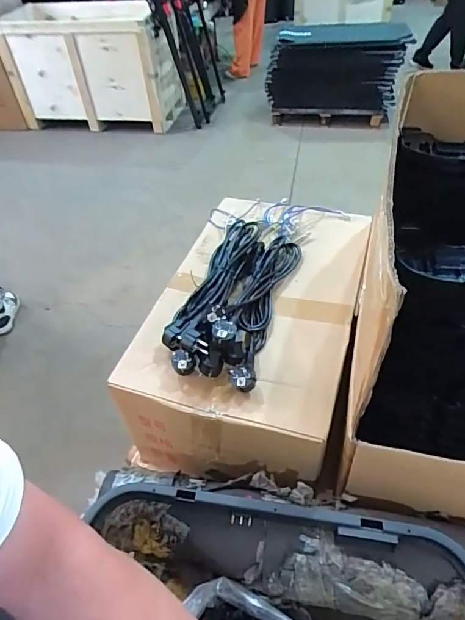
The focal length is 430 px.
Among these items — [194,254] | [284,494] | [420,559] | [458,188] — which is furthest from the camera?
[194,254]

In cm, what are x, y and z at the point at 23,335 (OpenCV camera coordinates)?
(-100.6, 12.5, 208.2)

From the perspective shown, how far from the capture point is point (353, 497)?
58.5cm

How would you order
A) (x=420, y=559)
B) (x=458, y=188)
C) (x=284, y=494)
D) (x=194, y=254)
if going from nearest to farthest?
(x=420, y=559), (x=284, y=494), (x=458, y=188), (x=194, y=254)

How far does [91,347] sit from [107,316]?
17.6 centimetres

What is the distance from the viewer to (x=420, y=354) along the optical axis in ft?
2.228

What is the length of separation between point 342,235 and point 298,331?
0.881 feet

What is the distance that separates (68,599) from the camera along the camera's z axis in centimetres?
36.6

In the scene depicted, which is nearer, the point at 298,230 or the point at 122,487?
the point at 122,487

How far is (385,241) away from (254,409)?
1.036ft

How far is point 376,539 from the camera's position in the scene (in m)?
0.522

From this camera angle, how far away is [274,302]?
0.783 meters

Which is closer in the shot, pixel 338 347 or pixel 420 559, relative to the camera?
pixel 420 559

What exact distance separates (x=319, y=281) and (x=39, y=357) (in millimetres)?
1637

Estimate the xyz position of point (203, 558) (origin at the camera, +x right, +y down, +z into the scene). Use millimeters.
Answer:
(-39, 337, 586)

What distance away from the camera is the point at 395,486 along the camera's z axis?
1.931 feet

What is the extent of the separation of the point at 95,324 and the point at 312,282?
154.1 centimetres

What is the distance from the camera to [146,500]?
1.948 feet

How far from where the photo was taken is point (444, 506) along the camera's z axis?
588 mm

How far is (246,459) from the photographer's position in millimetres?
676

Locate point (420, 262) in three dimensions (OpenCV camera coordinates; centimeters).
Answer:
(27.8, -7.0, 64.1)

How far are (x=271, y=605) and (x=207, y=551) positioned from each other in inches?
4.06

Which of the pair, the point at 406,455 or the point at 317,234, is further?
the point at 317,234
